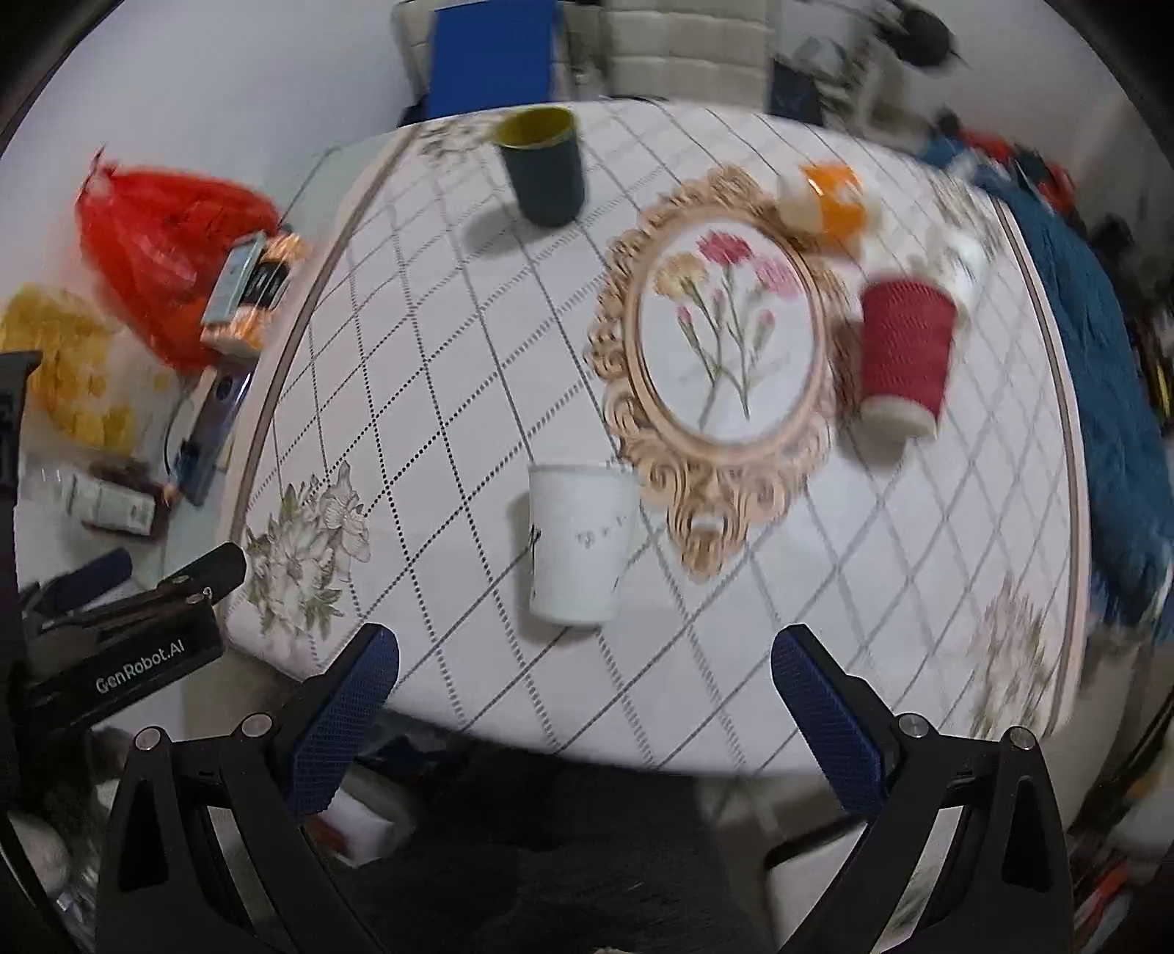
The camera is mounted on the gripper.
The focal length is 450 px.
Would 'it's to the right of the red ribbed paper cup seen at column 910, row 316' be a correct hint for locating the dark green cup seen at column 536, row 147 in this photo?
no
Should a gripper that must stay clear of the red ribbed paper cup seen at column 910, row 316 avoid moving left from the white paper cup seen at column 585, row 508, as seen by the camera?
no
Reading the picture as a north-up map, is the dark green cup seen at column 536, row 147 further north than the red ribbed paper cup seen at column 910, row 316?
yes
